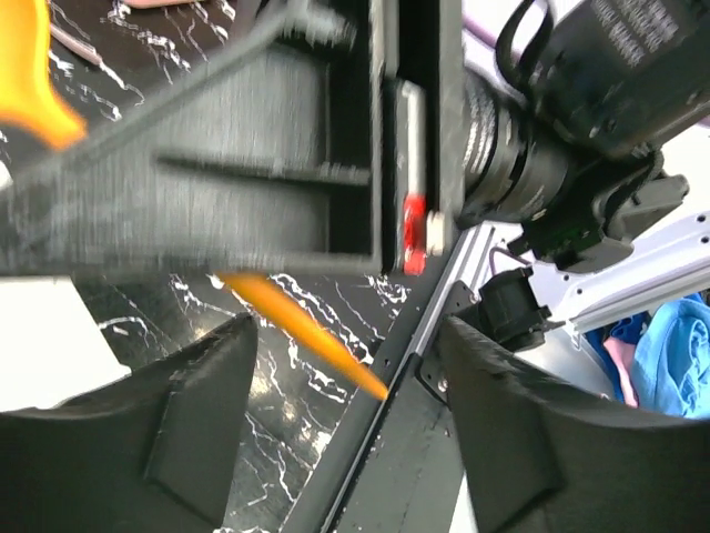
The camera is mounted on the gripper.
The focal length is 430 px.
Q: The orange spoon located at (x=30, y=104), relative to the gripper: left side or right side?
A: Left
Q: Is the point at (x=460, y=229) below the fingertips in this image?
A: No
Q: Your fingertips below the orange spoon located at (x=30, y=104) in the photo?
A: Yes
